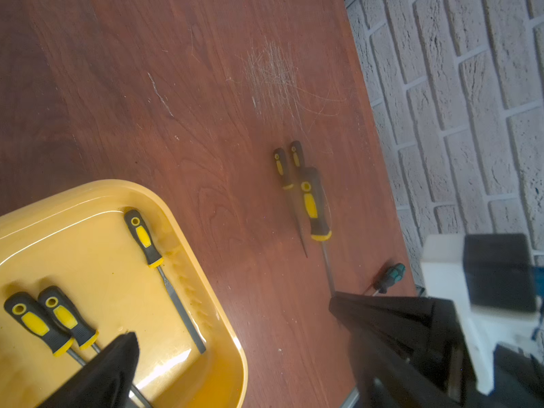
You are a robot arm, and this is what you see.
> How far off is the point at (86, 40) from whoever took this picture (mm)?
228 millimetres
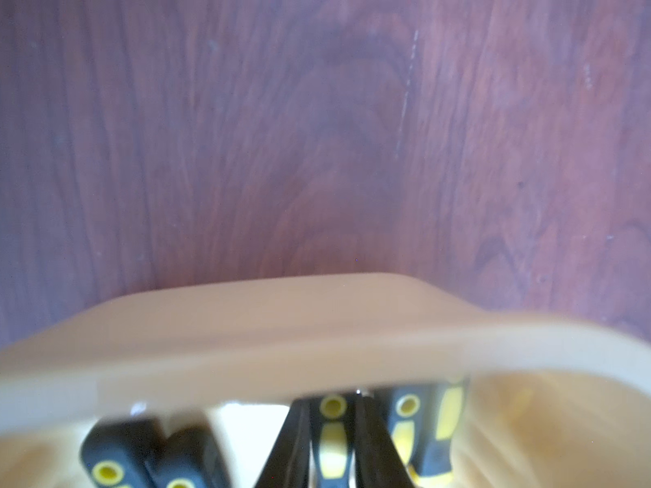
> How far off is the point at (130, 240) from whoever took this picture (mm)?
88 millimetres
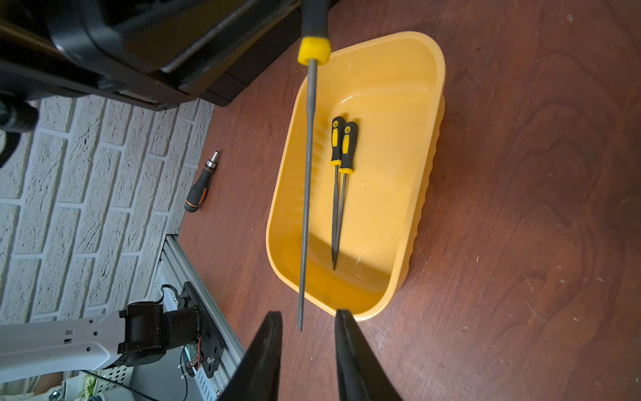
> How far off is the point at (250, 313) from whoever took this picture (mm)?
379 millimetres
